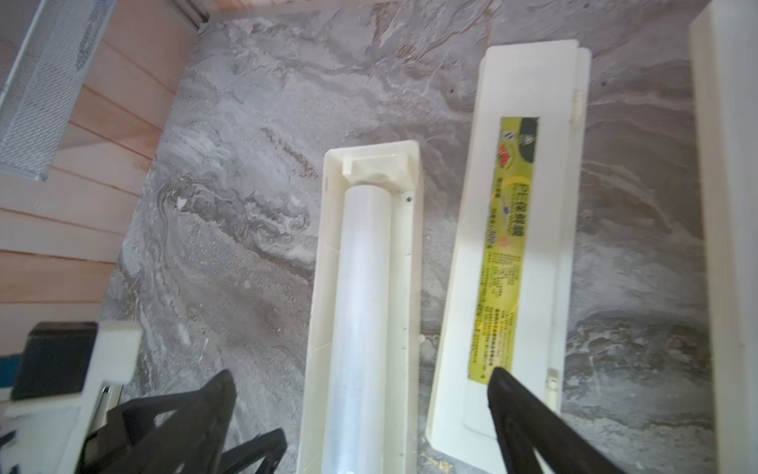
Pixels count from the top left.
tool tip to the yellow-green label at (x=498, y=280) (millimeters) = 194
